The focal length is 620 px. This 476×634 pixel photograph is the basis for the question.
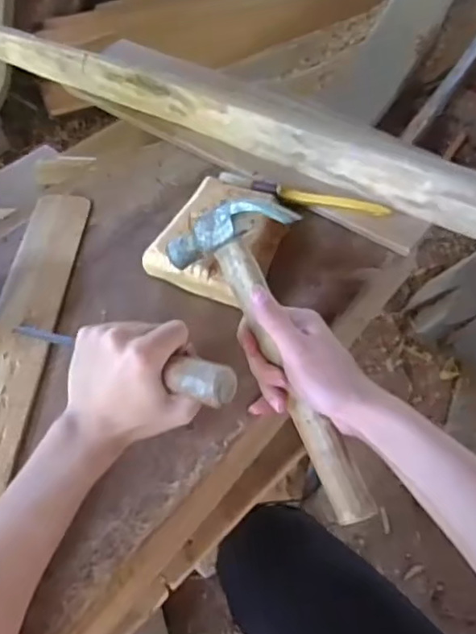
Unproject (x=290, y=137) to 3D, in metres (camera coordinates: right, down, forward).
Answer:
(0.057, -0.202, 0.680)

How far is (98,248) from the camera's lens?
642 mm

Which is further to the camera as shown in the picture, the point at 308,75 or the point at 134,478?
the point at 308,75

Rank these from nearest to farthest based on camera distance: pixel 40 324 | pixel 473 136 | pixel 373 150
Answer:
pixel 40 324, pixel 373 150, pixel 473 136

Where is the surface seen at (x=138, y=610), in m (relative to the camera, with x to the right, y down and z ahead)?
(-0.086, 0.246, 0.535)

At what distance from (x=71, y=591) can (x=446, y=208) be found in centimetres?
48.7

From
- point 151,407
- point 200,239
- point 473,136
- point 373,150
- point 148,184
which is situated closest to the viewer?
point 151,407

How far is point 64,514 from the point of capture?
0.43m

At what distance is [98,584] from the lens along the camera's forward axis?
1.483ft

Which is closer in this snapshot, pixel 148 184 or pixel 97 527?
pixel 97 527

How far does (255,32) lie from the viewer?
2421mm

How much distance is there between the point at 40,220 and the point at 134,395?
29.9 centimetres

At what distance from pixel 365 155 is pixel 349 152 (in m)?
0.02

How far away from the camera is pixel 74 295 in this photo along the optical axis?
601 millimetres

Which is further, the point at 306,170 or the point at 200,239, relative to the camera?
the point at 306,170

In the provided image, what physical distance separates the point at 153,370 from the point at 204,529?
20.0 cm

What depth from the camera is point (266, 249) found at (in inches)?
24.00

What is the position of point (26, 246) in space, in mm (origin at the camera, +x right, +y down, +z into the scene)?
(-222, -76, 629)

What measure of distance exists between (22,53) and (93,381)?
564mm

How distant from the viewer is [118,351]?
447 mm

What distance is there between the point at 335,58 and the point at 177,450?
1799mm

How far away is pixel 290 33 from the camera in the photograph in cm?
241.6

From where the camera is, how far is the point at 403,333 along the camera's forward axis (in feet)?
4.91
